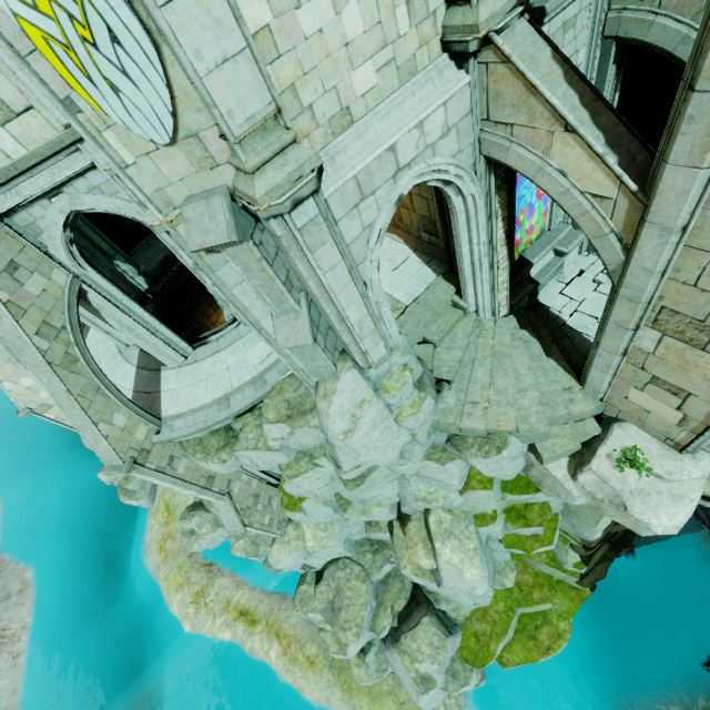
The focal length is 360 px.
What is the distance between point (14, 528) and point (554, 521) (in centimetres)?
4504

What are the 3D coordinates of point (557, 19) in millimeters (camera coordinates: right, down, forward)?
(3934, -6521, 6898)

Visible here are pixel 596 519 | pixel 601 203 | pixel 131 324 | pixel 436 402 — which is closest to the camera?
pixel 601 203

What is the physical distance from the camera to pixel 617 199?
5.57m

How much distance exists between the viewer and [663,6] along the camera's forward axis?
6.73m

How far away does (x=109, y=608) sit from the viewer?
28.5 m

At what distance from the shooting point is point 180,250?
19.2 ft

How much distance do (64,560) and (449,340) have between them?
38.4 m

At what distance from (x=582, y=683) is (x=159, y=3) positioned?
25403 millimetres

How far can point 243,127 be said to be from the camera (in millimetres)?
4176

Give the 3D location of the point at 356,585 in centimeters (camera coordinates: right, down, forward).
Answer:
(8, 1081, 1667)

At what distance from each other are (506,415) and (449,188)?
5.81 meters

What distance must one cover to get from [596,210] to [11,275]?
12642mm

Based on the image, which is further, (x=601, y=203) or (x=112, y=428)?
(x=112, y=428)

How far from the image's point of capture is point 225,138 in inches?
169

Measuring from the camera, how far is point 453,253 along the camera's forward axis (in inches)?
400

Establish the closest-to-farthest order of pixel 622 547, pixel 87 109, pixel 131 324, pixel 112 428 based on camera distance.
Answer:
1. pixel 87 109
2. pixel 112 428
3. pixel 131 324
4. pixel 622 547

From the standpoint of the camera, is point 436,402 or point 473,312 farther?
point 473,312

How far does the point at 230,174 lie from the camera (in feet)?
16.0

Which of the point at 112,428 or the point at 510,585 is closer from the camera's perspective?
the point at 112,428

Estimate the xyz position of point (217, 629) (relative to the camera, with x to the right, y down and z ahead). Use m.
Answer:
(-8.43, 16.89, 21.84)

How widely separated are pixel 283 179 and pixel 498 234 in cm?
586

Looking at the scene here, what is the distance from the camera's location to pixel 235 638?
70.2 ft
